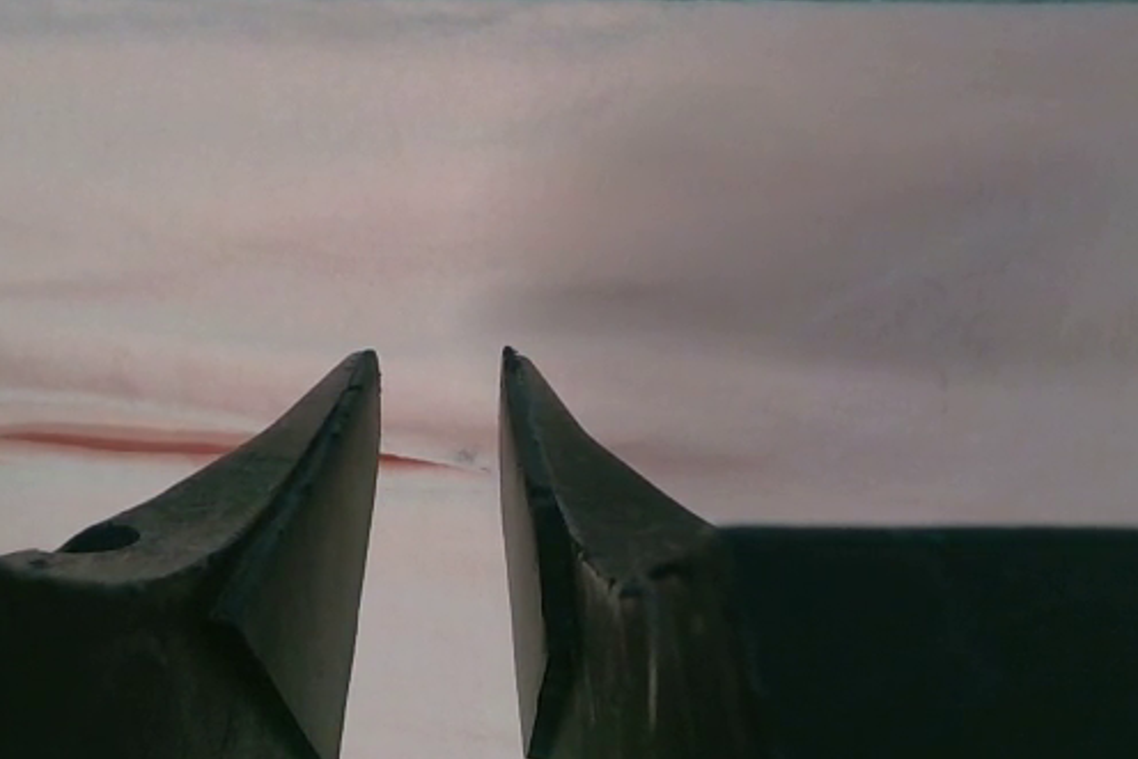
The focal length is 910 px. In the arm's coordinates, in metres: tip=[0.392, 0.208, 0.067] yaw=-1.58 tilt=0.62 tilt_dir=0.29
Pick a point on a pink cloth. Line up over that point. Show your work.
Pink cloth: at (845, 262)
Spot straight below the gripper: (496, 281)
Gap right in the image: about 0.072 m
Gap up in the image: about 0.008 m
Image right, in the arm's axes = (cos(yaw), sin(yaw)) = (cos(-1.58), sin(-1.58)) = (-0.009, -1.000)
Image up, in the arm's axes = (-sin(yaw), cos(yaw)) = (1.000, -0.009)
Move = gap right * image right + gap up * image up = 0.072 * (-0.009, -1.000) + 0.008 * (1.000, -0.009) = (0.007, -0.072) m
Target = tip + move = (0.392, 0.208) + (0.007, -0.072) = (0.399, 0.136) m
Length of the move = sqrt(0.007^2 + (-0.072)^2) = 0.072 m
Lined up before moving (within 0.02 m)? 0.072 >= 0.02, so no
